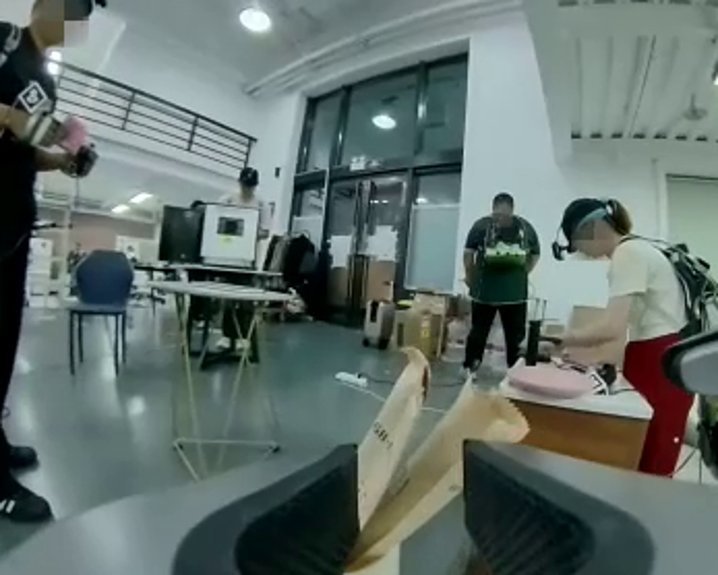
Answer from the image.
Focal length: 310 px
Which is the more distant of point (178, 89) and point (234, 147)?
point (234, 147)
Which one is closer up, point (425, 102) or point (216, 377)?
point (216, 377)
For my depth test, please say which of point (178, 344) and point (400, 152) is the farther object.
point (400, 152)
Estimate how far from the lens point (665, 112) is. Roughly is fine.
approximately 1.8 meters
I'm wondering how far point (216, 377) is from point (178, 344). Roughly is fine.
approximately 1.1 meters
